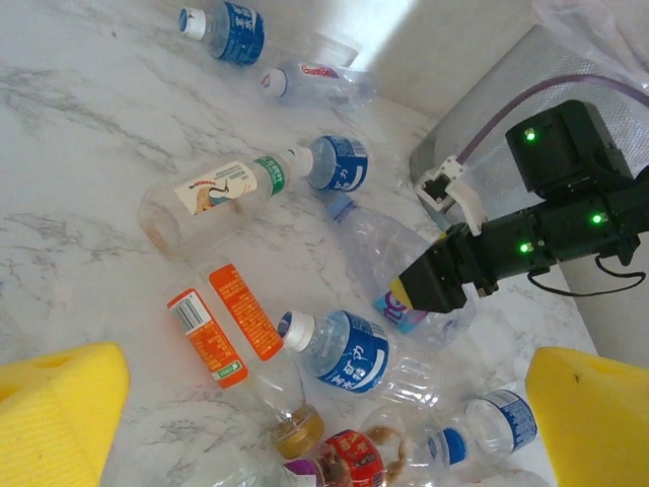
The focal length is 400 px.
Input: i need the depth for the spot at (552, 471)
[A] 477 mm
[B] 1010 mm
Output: [A] 477 mm
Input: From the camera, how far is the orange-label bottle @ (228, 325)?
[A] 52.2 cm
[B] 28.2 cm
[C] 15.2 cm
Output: [B] 28.2 cm
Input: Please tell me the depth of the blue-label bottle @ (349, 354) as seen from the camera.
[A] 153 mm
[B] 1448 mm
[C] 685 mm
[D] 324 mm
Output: [D] 324 mm
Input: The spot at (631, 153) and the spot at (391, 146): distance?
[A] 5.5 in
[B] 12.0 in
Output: [B] 12.0 in
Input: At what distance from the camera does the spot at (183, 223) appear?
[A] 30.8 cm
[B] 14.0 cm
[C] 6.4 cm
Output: [A] 30.8 cm
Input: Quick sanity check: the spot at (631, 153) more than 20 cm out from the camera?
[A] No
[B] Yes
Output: [B] Yes
